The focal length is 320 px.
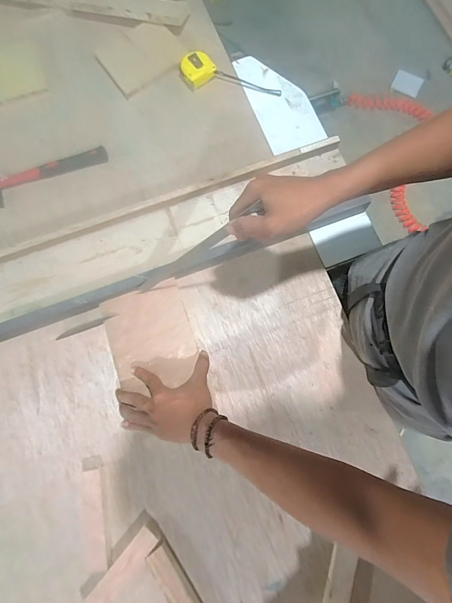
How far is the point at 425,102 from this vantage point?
168.9 centimetres

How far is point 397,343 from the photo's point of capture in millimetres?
393

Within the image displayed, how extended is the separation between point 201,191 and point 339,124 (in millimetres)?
1450

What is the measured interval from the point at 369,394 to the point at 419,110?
1758mm

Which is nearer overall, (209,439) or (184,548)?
(209,439)

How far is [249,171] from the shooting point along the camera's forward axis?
0.61 metres

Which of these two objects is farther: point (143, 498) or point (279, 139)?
point (279, 139)

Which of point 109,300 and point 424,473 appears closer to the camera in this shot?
point 109,300

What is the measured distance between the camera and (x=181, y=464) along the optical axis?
56.2 centimetres

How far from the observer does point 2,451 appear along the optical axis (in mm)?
589

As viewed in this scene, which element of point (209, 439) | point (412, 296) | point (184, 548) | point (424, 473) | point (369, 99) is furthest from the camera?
point (369, 99)

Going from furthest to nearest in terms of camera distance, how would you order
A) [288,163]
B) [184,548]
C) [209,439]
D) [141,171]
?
[141,171], [288,163], [184,548], [209,439]

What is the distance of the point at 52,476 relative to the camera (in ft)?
1.87

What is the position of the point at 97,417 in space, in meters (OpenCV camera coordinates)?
(-0.218, 0.197, 0.585)

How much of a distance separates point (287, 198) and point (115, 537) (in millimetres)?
571

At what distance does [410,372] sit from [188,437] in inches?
12.49

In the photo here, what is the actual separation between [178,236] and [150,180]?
154 millimetres

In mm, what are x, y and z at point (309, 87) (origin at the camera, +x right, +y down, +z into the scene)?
(484, -1232, 1774)

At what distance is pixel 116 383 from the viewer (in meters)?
0.60

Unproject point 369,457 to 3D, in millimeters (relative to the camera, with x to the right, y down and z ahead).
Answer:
(241, 258, 535)

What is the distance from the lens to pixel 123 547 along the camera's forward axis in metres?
0.53

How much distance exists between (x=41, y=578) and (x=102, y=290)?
46.0cm

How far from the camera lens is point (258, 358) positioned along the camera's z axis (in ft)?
1.90
